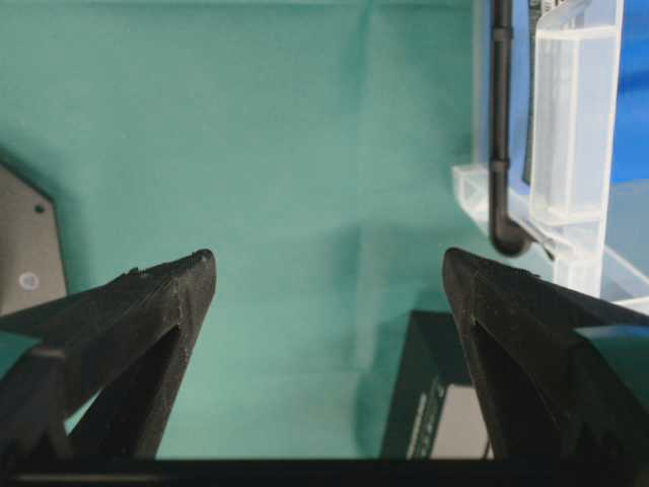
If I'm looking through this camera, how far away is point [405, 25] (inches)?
Around 14.4 inches.

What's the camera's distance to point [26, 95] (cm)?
35.6 centimeters or so.

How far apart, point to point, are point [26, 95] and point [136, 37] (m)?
It comes to 0.069 meters.

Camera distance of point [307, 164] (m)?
Depth: 0.389 meters.

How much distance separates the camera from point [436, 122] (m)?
Close to 0.389 meters.

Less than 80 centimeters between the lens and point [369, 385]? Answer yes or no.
Yes

